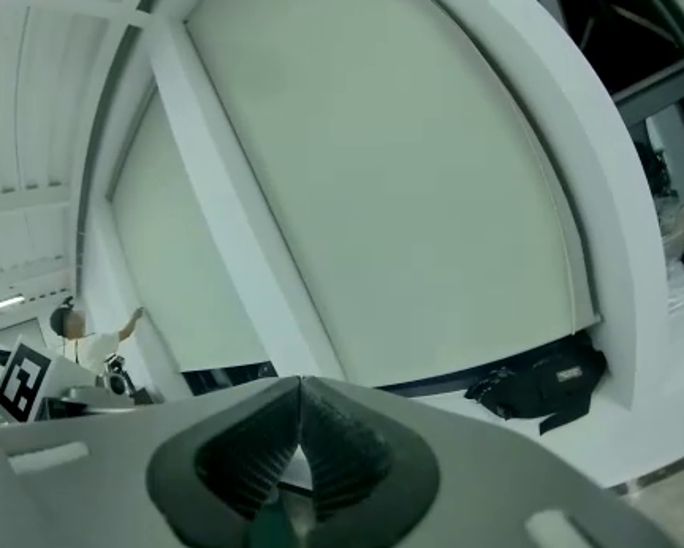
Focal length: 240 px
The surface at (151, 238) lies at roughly 1.240 m from the camera.
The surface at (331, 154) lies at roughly 0.609 m from the camera.
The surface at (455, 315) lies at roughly 0.579 m from the camera.
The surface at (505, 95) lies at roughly 0.405 m from the camera.
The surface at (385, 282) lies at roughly 0.638 m from the camera.
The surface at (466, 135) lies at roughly 0.467 m from the camera.
